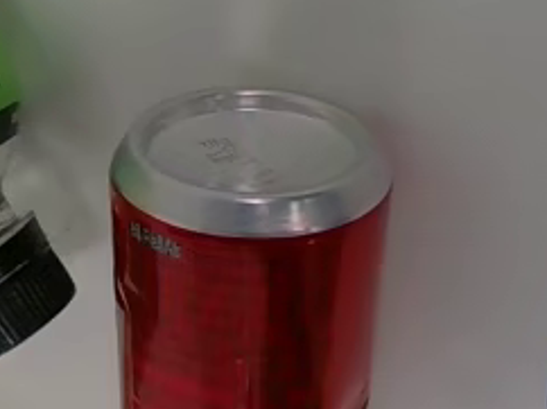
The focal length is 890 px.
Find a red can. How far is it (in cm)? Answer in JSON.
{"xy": [252, 358], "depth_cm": 15.3}
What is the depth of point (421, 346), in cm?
20.0
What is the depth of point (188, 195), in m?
0.148
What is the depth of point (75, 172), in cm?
22.5
